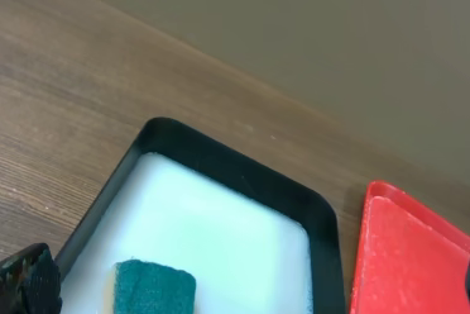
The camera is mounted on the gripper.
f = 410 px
Measure the gap from the fingertips to the red tray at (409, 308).
Answer:
Measured from the fingertips, the red tray is 35.0 cm away.
Determine the lateral and vertical displacement of the end effector required to align it with the dark green sponge in the gripper frame.
Answer:
The horizontal and vertical correction to target the dark green sponge is 6.1 cm to the left and 11.9 cm down.
How much farther forward along the approach axis is the dark green sponge than the fingertips?
Answer:
The gripper's remaining advance to be level with the dark green sponge is 9.8 cm.
